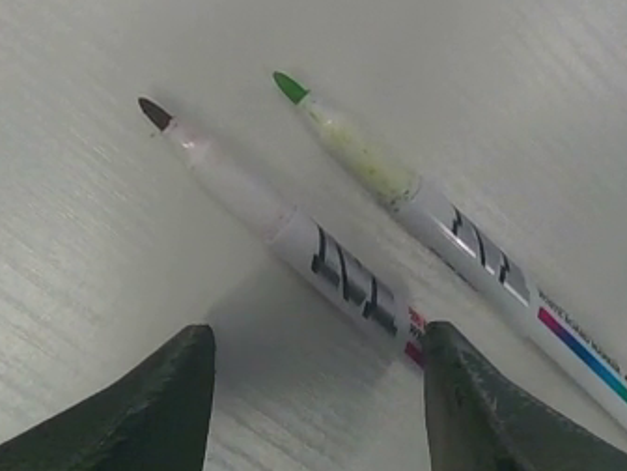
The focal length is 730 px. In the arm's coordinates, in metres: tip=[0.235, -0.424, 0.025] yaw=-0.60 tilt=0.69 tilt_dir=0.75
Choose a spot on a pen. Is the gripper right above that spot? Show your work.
Pen: at (420, 208)
Spot straight below the gripper: (313, 327)
Gap right in the image ≈ 0.021 m
Gap up in the image ≈ 0.026 m
Image right, in the arm's axes = (cos(yaw), sin(yaw)) = (cos(-0.60), sin(-0.60)) = (0.825, -0.565)
Image up, in the arm's axes = (-sin(yaw), cos(yaw)) = (0.565, 0.825)
Move = gap right · image right + gap up · image up = 0.021 · (0.825, -0.565) + 0.026 · (0.565, 0.825) = (0.032, 0.010) m
New position = tip + move = (0.235, -0.424) + (0.032, 0.010) = (0.267, -0.414) m
Length of the move = √(0.032² + 0.010²) = 0.034 m
Lined up (within 0.02 m)? 0.034 ≥ 0.02, so no
